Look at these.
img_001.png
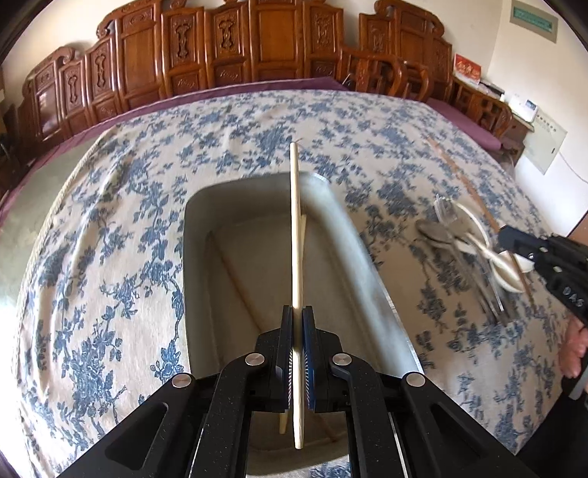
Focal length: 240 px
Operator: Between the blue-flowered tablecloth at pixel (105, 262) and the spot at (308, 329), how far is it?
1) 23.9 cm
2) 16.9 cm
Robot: 1) 23.9 cm
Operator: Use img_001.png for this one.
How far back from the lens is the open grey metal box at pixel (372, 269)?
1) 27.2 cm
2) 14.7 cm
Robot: 2) 14.7 cm
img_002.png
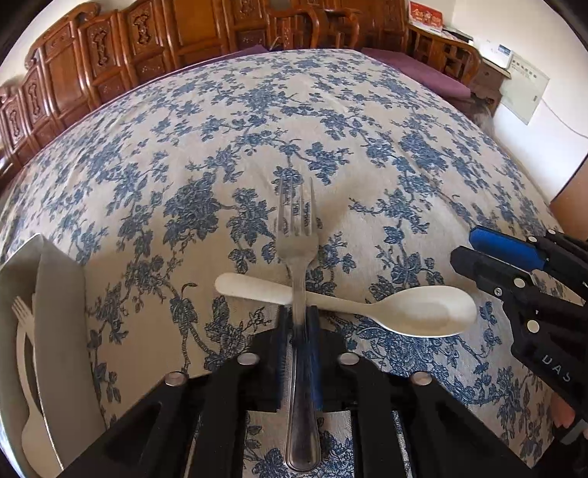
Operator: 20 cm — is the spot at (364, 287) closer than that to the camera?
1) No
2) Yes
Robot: 2) Yes
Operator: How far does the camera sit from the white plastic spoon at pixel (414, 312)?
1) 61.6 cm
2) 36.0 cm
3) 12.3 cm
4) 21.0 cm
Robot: 3) 12.3 cm
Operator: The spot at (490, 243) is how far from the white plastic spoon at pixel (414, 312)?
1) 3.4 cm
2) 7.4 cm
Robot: 2) 7.4 cm
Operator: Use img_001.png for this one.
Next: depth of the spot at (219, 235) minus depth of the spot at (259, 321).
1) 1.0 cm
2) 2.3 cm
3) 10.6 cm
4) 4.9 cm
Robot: 4) 4.9 cm
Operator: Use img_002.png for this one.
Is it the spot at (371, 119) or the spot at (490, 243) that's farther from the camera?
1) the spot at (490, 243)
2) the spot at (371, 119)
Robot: 2) the spot at (371, 119)
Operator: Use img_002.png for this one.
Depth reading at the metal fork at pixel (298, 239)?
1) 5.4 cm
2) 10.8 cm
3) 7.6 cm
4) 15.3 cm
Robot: 4) 15.3 cm
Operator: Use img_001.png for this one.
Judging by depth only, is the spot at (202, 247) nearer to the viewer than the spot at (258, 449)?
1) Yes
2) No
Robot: 2) No
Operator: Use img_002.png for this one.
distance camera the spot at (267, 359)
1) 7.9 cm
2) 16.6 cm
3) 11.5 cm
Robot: 1) 7.9 cm
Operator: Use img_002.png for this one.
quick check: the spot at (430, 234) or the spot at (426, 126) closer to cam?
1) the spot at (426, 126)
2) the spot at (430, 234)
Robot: 2) the spot at (430, 234)
